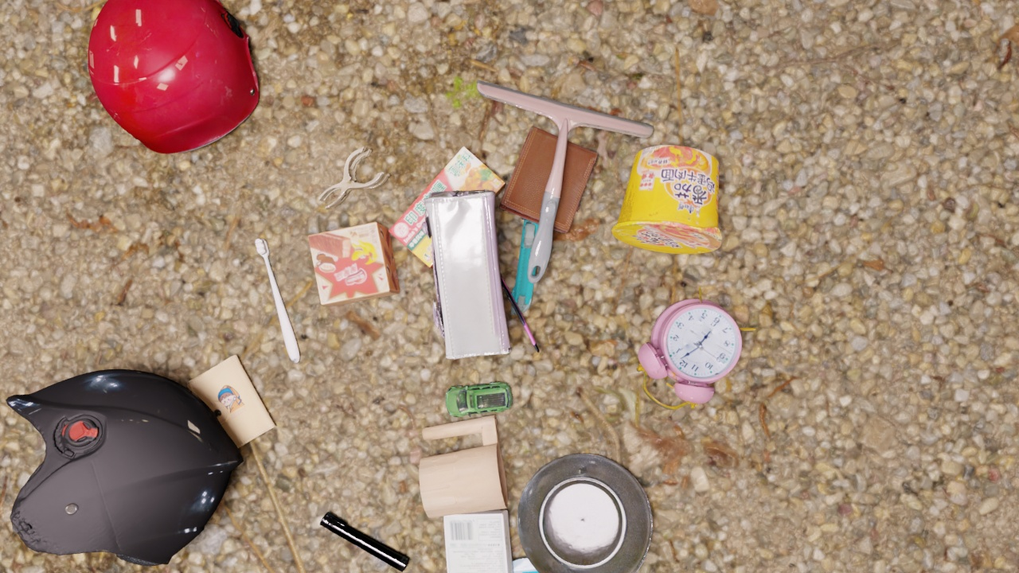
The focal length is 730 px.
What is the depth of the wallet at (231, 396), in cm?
100.4
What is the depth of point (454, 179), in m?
0.986
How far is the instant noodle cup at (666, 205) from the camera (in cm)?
94.1
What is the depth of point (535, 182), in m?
0.971
